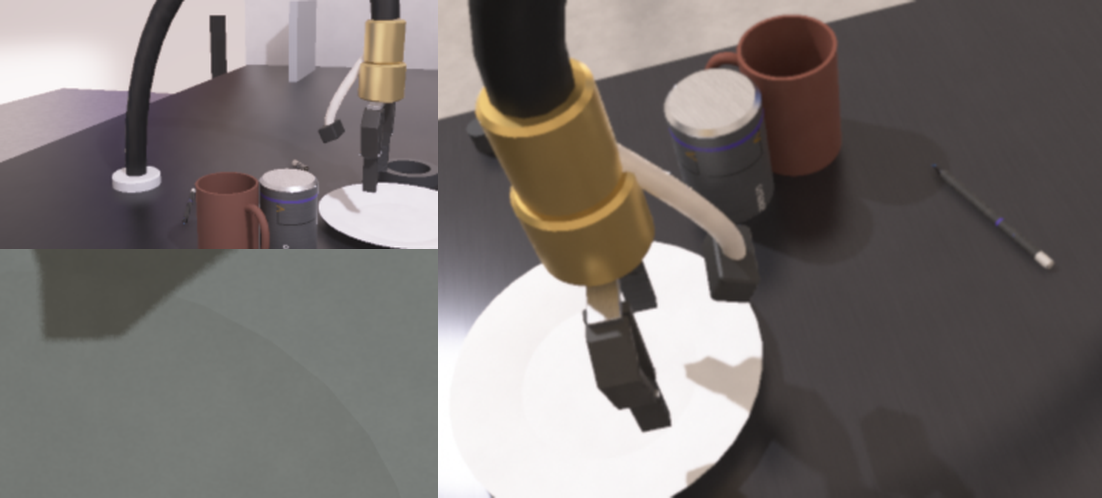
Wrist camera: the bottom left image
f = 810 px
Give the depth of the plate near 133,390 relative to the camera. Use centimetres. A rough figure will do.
About 12 centimetres.
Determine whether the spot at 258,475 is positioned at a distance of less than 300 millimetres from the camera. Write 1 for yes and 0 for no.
1
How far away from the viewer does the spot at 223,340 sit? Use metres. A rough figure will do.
About 0.12 metres.
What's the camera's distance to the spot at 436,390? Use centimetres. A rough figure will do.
About 12 centimetres.
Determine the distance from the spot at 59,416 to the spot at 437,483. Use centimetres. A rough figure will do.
About 6 centimetres.
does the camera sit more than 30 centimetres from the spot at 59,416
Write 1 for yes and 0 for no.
0
